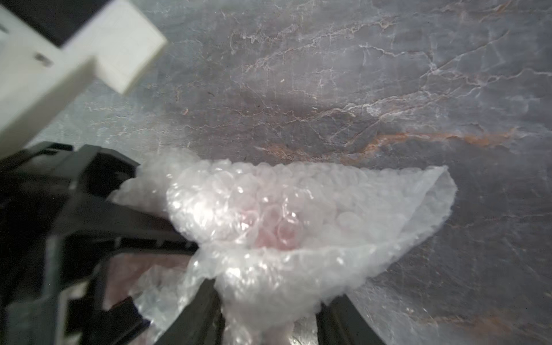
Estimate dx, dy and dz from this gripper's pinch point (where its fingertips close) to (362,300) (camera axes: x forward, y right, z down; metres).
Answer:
(0.036, 0.062, 0.034)

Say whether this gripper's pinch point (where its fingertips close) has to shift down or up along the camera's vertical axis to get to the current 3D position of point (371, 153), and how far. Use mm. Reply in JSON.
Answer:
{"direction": "up", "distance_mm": 60}

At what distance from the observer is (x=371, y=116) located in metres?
0.152

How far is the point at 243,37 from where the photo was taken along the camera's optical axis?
21.8cm

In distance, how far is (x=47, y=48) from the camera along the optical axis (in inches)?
2.80

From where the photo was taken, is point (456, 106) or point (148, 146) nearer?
point (456, 106)

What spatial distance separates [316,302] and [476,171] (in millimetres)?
131

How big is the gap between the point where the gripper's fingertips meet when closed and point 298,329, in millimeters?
79

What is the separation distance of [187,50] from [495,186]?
319 millimetres

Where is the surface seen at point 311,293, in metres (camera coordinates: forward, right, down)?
(0.073, 0.015, 0.044)

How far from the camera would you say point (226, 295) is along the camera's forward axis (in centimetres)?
7.6

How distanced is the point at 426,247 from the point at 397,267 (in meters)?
0.022

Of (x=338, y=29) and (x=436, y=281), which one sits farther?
(x=338, y=29)

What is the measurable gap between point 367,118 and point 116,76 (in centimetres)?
15.9

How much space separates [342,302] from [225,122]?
0.592 feet

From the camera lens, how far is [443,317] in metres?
0.115

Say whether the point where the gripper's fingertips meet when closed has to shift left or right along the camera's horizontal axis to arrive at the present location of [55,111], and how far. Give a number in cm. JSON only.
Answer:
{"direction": "left", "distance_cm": 9.2}

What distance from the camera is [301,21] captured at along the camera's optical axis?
19.3 cm

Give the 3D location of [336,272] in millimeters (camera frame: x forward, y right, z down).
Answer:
(74, 25, 38)

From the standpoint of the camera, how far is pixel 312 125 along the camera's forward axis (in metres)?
0.169

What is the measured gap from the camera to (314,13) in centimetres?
18.9

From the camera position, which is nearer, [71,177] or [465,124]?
[71,177]

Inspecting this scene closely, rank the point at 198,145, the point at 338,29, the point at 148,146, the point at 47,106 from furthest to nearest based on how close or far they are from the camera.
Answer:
the point at 148,146 → the point at 198,145 → the point at 338,29 → the point at 47,106

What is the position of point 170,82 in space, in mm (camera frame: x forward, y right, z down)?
(252, -131, -103)

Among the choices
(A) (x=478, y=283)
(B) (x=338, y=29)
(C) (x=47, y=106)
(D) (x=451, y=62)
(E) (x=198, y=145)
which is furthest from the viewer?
(E) (x=198, y=145)

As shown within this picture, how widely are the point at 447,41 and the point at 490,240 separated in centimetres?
12.9

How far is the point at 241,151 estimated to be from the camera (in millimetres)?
192
